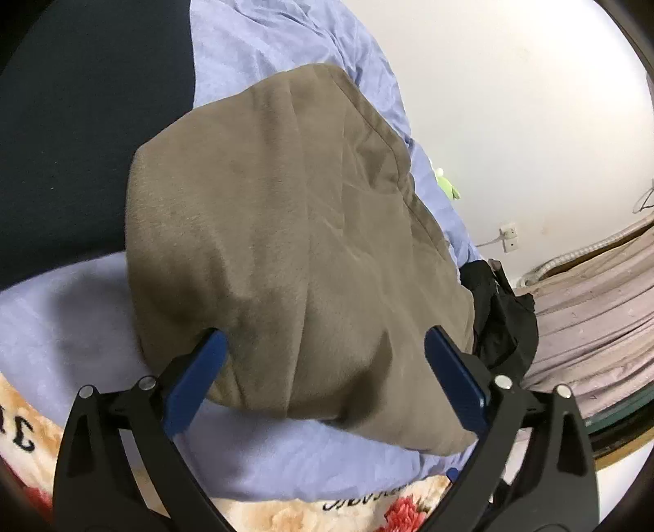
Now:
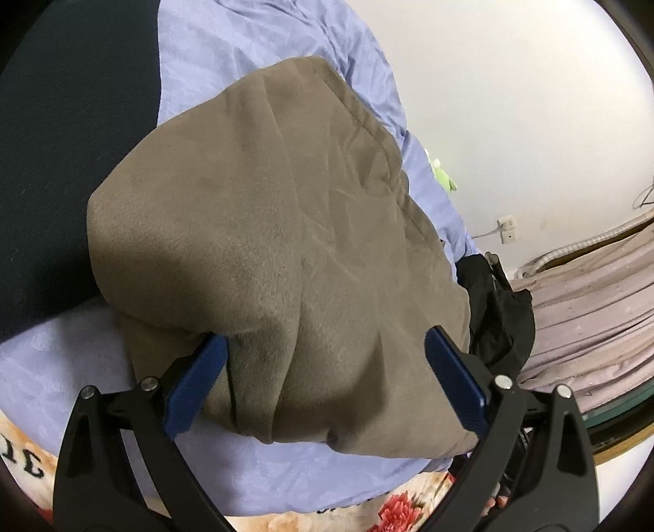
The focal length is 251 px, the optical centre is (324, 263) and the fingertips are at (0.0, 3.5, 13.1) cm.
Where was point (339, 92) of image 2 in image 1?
[353, 97]
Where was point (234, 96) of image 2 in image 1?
[261, 95]
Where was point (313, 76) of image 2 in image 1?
[329, 81]
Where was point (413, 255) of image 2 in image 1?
[420, 252]
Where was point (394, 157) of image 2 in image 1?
[403, 159]
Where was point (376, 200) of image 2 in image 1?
[384, 196]
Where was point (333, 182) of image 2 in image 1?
[345, 175]
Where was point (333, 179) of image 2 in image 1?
[345, 173]
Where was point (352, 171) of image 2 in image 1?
[361, 170]
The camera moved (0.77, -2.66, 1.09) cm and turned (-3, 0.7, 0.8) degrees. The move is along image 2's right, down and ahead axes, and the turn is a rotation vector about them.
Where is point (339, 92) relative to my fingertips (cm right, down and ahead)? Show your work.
In image 1: (353, 97)
Lens distortion: too large to triangulate
Depth by eye: about 23.4 cm
Right of the camera: about 1.6 cm
Down from the camera: about -19.2 cm
Offset = (right, down, depth) - fingertips = (1.6, -19.2, 23.4) - (0.0, 3.5, 13.1) = (1.6, -22.7, 10.3) cm
If I closed now, would that point be between the fingertips? no
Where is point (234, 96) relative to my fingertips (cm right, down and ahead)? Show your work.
In image 1: (261, 95)
Lens distortion: too large to triangulate
Depth by eye: about 13.0 cm
Right of the camera: about -5.9 cm
Down from the camera: about -10.9 cm
Offset = (right, down, depth) - fingertips = (-5.9, -10.9, 13.0) - (0.0, 3.5, 13.1) = (-5.9, -14.4, -0.1) cm
If I closed now, would that point be between the fingertips? no
